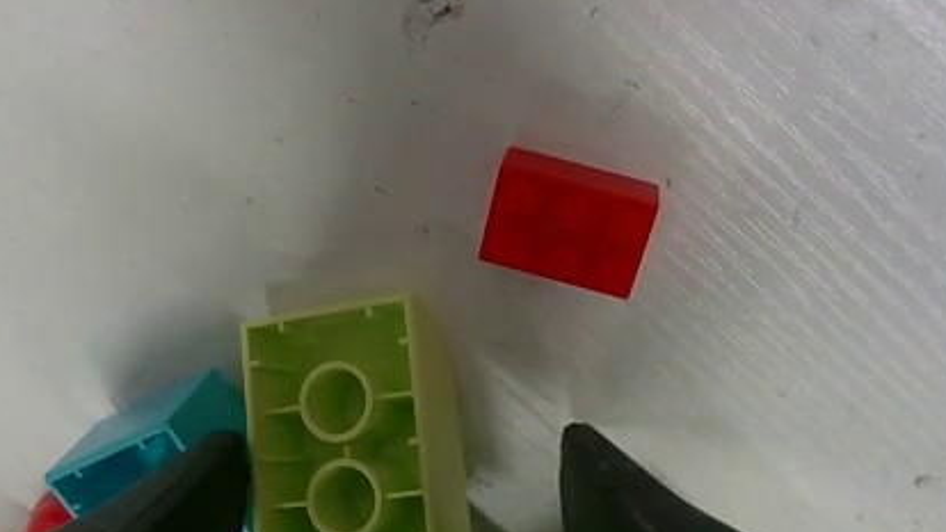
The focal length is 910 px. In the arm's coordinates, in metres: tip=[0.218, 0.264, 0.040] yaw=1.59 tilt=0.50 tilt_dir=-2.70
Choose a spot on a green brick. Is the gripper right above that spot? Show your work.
Green brick: pixel (362, 512)
Going straight down, the gripper lands at: (402, 447)
Offset right in the image ≈ -0.005 m
Offset up in the image ≈ -0.008 m
Image right, in the arm's axes = (cos(yaw), sin(yaw)) = (cos(1.59), sin(1.59)) = (-0.019, 1.000)
Image up, in the arm's axes = (-sin(yaw), cos(yaw)) = (-1.000, -0.019)
Move = offset right * image right + offset up * image up = -0.005 * (-0.019, 1.000) + (-0.008) * (-1.000, -0.019) = (0.008, -0.005) m
Goal = tip + move = (0.218, 0.264) + (0.008, -0.005) = (0.226, 0.259) m
Distance to move = sqrt(0.008^2 + (-0.005)^2) = 0.009 m
Lined up (within 0.02 m)? 0.009 < 0.02, so yes
